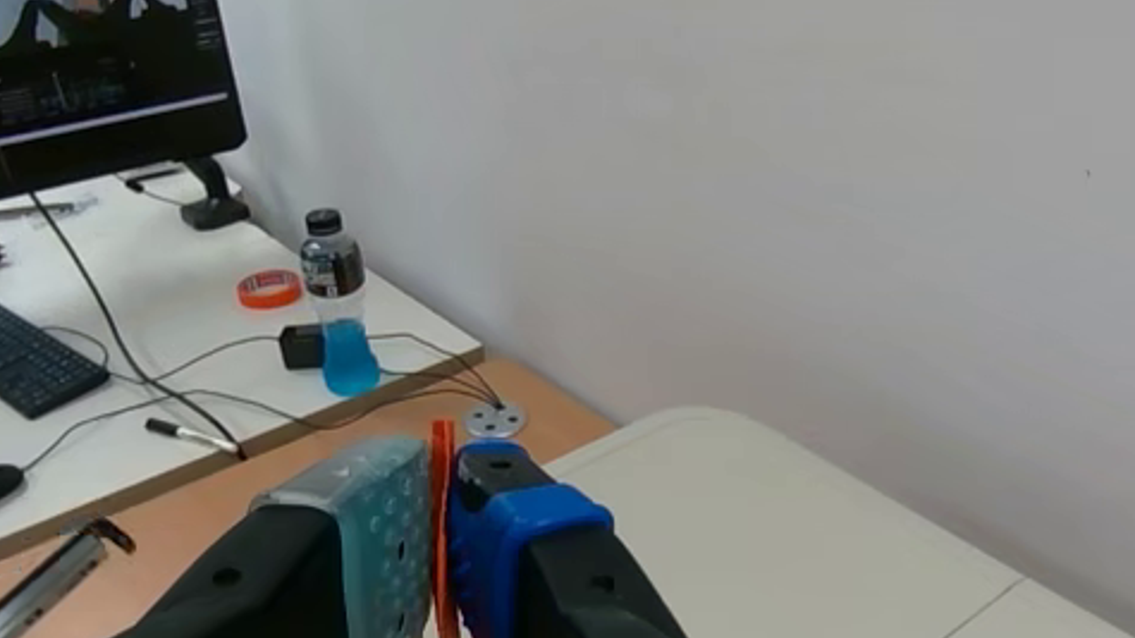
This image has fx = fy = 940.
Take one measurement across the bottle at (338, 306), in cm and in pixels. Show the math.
True size: about 23.3 cm
Edges: (323, 209), (352, 395)
Apparent size = sqrt((352 - 323)^2 + (395 - 209)^2) = 188 px
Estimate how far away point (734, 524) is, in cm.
61.0
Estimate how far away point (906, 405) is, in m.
0.746
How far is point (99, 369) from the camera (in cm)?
121.9
